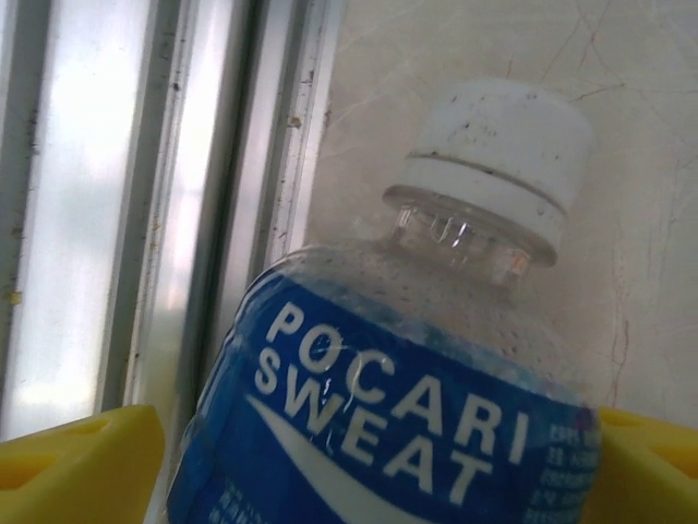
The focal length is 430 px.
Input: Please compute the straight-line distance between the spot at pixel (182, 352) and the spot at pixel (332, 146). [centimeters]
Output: ~6.3 cm.
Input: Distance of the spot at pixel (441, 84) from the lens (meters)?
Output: ~0.107 m.
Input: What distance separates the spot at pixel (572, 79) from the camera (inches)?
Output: ~4.4 in.
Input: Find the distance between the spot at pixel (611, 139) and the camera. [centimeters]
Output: ~11.3 cm.
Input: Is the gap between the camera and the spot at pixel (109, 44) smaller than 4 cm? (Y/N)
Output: N.
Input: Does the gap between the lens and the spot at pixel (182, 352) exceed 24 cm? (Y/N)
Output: N.
